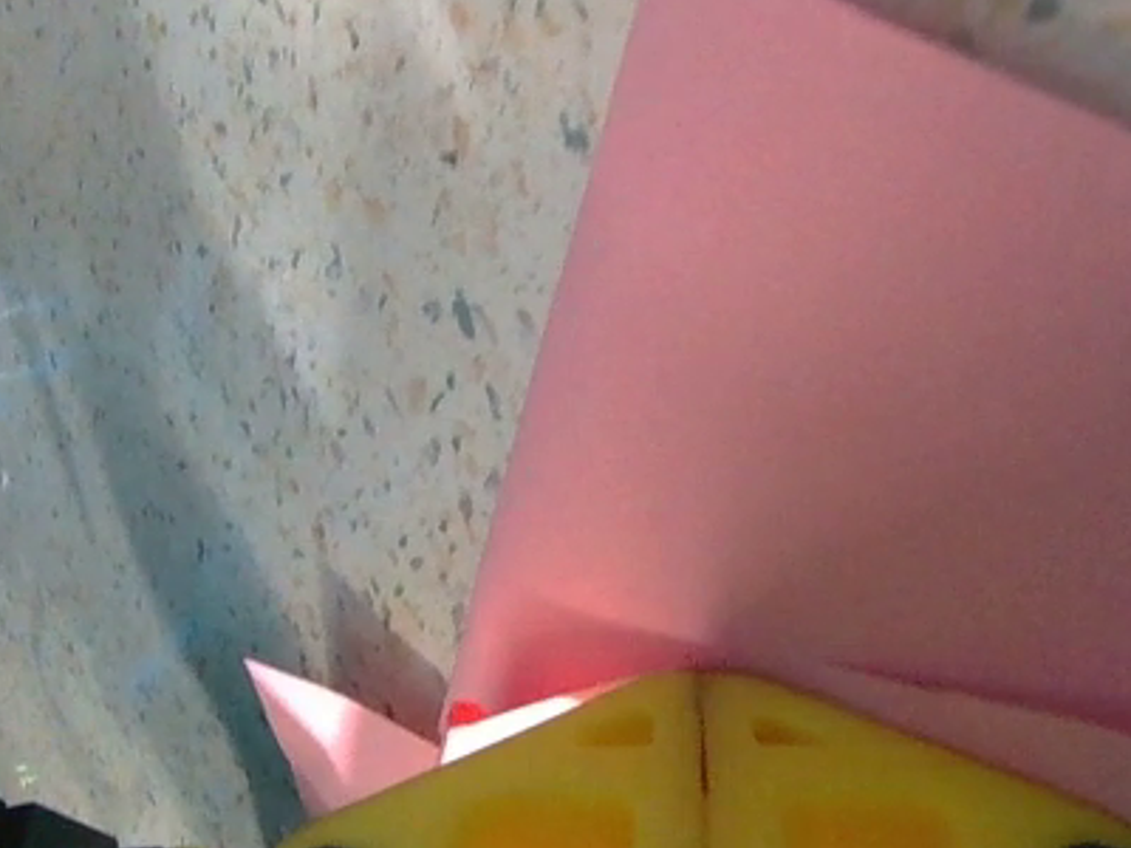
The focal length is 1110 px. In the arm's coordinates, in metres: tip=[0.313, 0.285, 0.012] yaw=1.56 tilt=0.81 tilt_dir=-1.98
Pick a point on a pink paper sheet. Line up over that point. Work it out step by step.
Pink paper sheet: at (940, 380)
Spot straight below the gripper: (730, 716)
Offset right in the image ≈ 0.022 m
Offset up in the image ≈ 0.034 m
Image right, in the arm's axes = (cos(yaw), sin(yaw)) = (cos(1.56), sin(1.56)) = (0.011, 1.000)
Image up, in the arm's axes = (-sin(yaw), cos(yaw)) = (-1.000, 0.011)
Move = offset right · image right + offset up · image up = 0.022 · (0.011, 1.000) + 0.034 · (-1.000, 0.011) = (-0.034, 0.022) m
Goal = tip + move = (0.313, 0.285) + (-0.034, 0.022) = (0.279, 0.307) m
Length of the move = √((-0.034)² + 0.022²) = 0.040 m
Lined up before the move (within 0.02 m)? 0.040 ≥ 0.02, so no
